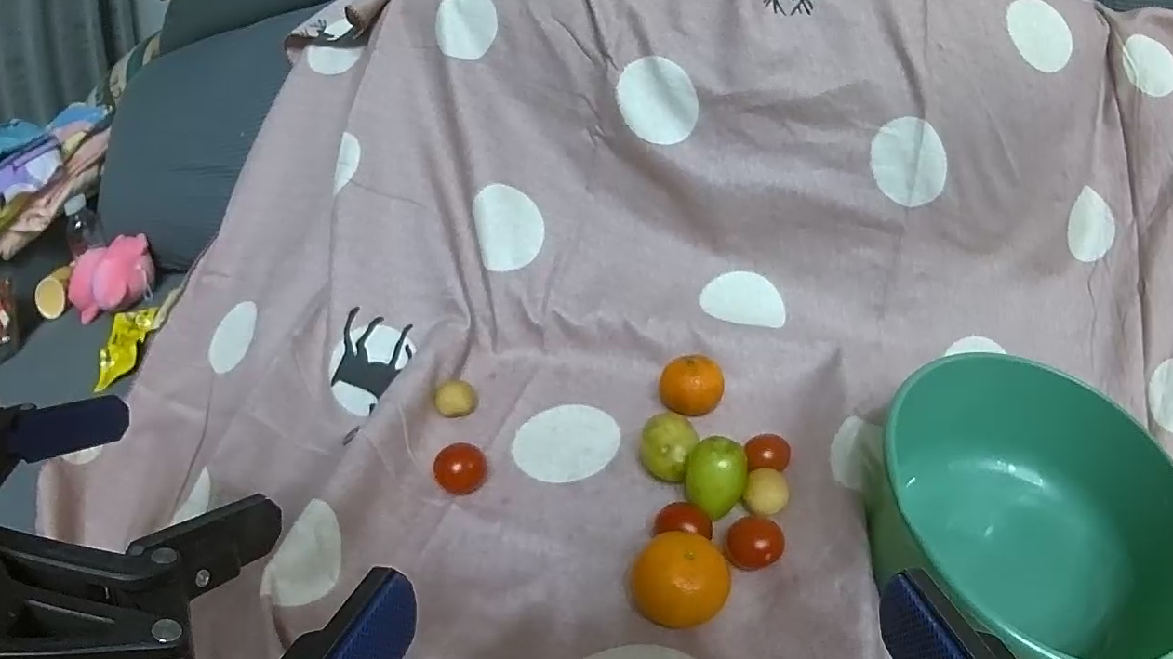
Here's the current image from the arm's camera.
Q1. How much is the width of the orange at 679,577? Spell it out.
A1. two inches

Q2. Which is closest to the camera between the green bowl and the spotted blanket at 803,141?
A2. the green bowl

